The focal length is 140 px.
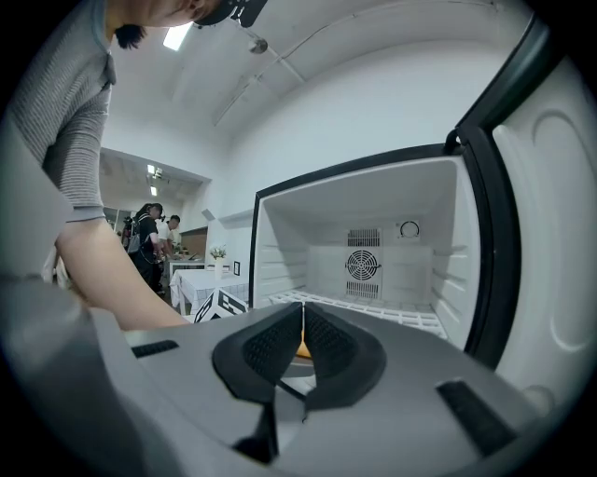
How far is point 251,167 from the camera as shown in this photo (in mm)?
1591

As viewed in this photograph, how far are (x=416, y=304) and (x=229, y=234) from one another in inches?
84.71

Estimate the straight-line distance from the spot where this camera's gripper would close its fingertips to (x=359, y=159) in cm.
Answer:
20.5

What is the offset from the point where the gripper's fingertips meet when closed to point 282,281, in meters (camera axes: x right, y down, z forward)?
(-0.045, 0.075, 0.262)

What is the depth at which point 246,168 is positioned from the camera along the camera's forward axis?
1.662m

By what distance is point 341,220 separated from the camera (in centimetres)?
41.1

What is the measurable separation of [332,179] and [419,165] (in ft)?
0.412

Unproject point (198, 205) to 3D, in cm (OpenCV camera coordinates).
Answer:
(-270.0, -77.1, 316.5)

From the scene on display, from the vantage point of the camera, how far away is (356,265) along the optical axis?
0.373 metres

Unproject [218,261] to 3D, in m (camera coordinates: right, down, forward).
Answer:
(-0.757, 0.244, 1.170)

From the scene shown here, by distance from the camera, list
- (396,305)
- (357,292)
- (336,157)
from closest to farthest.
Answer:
(396,305), (357,292), (336,157)

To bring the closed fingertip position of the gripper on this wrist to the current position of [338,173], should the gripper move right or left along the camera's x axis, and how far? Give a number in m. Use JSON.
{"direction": "right", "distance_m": 0.065}

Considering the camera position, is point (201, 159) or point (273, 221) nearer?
point (273, 221)

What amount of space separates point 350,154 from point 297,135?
0.629 metres

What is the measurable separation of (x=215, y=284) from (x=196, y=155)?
2.074 meters

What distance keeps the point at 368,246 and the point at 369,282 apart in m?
0.098

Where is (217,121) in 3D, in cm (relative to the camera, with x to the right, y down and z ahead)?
(-142.0, -193.1, 179.3)

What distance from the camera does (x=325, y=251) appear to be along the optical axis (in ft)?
1.443

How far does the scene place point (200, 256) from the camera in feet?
7.622

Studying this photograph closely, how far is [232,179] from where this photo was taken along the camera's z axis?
187.6cm

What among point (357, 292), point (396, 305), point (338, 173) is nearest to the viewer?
point (338, 173)

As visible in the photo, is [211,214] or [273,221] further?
[211,214]

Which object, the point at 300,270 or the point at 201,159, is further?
the point at 201,159

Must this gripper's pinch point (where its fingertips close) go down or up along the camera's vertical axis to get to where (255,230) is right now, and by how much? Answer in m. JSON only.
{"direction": "up", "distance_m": 0.063}

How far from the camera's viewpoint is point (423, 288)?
259mm

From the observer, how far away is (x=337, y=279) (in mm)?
404

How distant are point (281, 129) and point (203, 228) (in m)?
2.591
